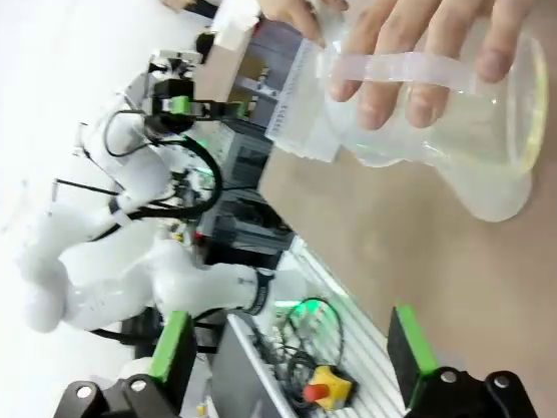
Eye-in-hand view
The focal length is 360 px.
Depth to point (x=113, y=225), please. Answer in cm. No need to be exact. 70 cm.
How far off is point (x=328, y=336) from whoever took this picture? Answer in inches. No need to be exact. 32 in.
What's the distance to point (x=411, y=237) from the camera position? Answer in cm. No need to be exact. 51 cm.
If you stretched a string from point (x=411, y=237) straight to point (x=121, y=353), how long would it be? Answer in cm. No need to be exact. 302 cm.
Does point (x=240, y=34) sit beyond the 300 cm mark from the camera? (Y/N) N.
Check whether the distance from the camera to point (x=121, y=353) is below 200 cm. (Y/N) N.
